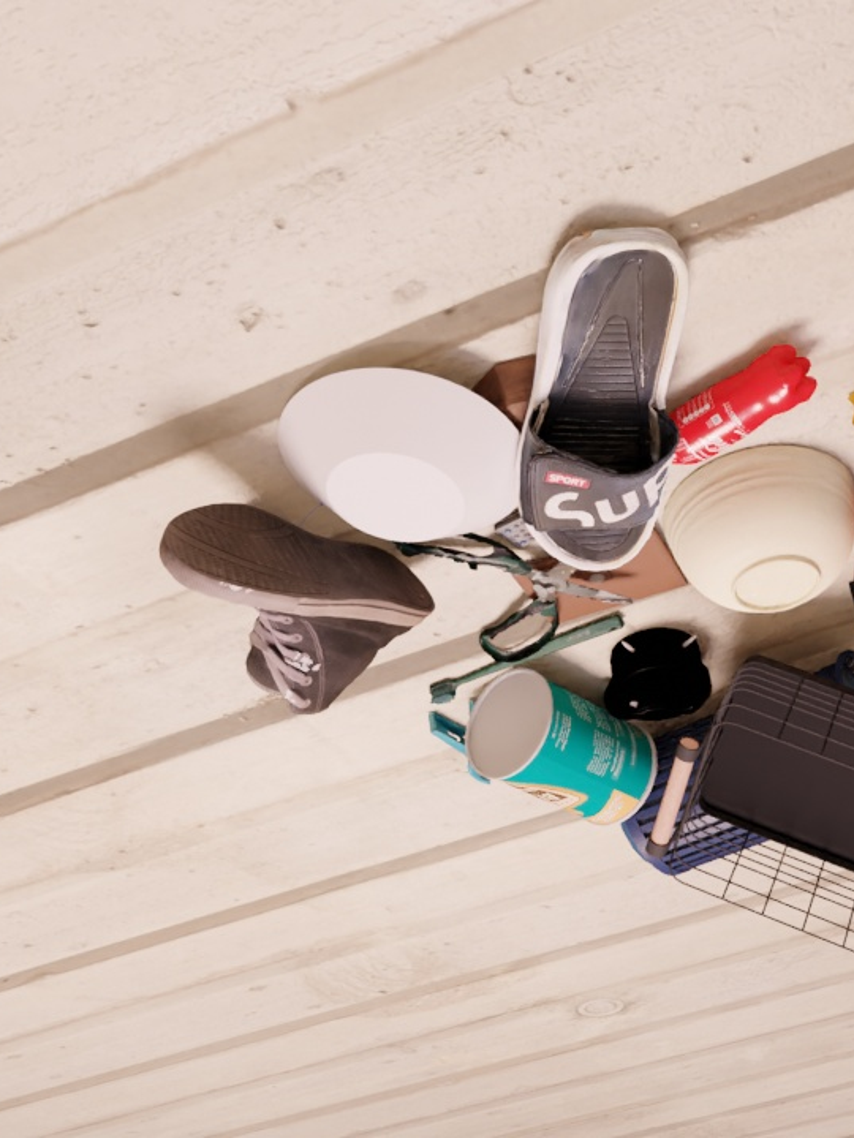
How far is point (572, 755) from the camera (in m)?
1.229
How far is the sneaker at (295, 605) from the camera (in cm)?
102.7
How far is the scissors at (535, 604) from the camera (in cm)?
114.4
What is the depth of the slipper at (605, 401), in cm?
93.7
